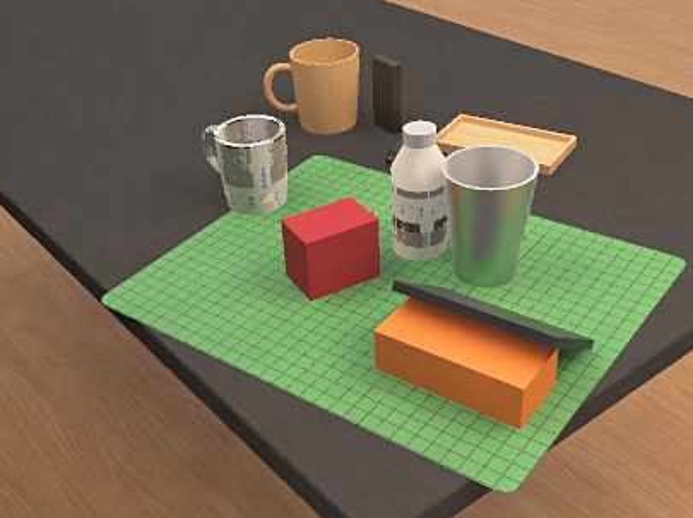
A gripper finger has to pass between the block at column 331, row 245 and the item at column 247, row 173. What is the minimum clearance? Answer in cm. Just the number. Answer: 11.2
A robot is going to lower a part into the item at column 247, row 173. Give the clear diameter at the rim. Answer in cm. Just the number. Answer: 6.4
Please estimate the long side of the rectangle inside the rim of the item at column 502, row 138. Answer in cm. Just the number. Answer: 13.7
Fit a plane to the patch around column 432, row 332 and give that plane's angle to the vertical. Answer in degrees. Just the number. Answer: 90
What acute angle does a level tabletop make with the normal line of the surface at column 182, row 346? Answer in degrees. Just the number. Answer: 87
